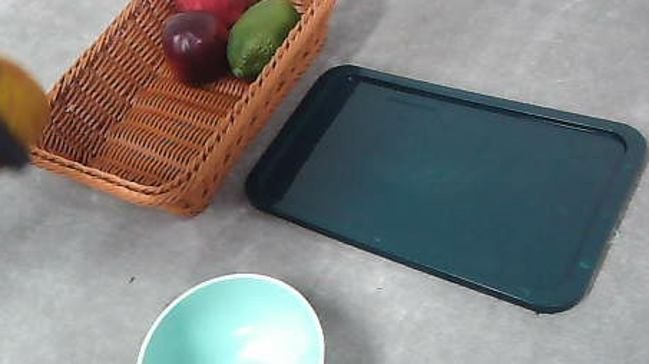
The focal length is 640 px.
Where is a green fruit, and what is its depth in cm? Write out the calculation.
Pixel: (264, 36)
Opposite edges: (237, 21), (277, 49)
Size in the image = sqrt((277 - 237)**2 + (49 - 21)**2) = 49 px
True size ~ 4.4 cm
Depth = focal length * true size / size in the image = 640 * 4.4 / 49 = 57.5 cm
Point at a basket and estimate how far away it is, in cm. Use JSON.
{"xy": [145, 119], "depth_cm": 60.1}
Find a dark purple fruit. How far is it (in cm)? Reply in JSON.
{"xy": [195, 43], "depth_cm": 55.5}
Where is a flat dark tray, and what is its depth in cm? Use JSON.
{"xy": [450, 182], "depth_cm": 48.3}
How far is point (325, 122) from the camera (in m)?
0.548
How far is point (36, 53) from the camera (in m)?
0.720
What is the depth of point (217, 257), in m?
0.507
